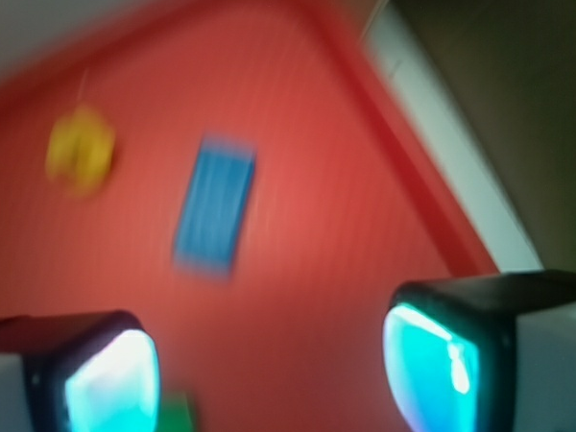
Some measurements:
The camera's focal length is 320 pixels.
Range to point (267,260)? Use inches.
6.5 inches
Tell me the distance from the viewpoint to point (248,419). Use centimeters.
15.5 centimeters
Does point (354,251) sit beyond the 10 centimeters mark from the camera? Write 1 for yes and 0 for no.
1
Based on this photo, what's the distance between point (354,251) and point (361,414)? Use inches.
3.3 inches
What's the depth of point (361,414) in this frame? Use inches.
6.3 inches
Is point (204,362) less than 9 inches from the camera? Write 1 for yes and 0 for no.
1
